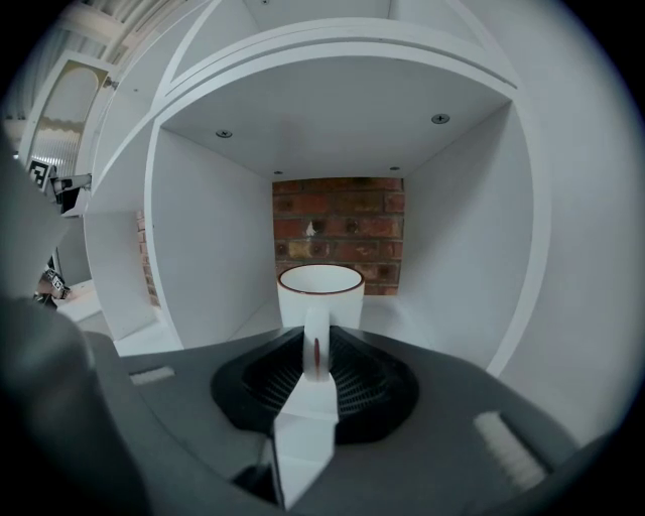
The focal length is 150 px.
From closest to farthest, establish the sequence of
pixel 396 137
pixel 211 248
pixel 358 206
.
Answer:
pixel 396 137, pixel 211 248, pixel 358 206

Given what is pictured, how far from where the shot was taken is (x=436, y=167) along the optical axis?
0.480 feet

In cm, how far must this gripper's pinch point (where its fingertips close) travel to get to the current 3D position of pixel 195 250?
12.8

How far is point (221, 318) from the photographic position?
0.157m

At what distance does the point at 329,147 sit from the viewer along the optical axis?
156 millimetres

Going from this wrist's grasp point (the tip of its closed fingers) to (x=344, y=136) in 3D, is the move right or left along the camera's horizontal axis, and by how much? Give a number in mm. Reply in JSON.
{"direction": "right", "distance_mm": 32}

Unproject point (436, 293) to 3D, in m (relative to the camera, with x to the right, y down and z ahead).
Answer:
(0.144, 0.053, 0.158)

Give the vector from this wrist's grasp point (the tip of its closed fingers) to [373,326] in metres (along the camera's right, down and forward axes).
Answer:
(0.086, 0.057, 0.098)

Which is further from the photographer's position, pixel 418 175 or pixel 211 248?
pixel 418 175

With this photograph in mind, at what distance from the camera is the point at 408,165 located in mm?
190

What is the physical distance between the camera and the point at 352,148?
15.7 cm

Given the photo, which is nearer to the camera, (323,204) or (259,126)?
(259,126)

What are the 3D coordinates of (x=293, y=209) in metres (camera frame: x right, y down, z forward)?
(-0.066, -0.108, 0.385)

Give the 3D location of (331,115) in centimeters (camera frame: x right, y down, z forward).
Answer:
(0.9, -10.9, 10.0)

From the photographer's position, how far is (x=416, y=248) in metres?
0.217

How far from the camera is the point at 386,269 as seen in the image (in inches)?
14.86

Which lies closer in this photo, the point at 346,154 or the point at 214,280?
the point at 214,280

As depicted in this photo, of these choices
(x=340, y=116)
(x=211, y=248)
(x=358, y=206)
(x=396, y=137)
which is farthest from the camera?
(x=358, y=206)

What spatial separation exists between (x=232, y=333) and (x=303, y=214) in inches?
11.89

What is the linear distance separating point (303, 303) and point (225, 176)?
0.174 metres

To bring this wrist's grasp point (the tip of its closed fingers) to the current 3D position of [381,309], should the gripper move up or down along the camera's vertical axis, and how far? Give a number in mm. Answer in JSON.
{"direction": "down", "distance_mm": 50}

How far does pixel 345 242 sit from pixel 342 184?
0.143m

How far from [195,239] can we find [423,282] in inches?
11.21

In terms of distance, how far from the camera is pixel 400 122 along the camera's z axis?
9.9 centimetres

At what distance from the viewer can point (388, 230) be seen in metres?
0.360

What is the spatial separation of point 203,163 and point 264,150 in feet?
0.230

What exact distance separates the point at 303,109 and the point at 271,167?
135mm
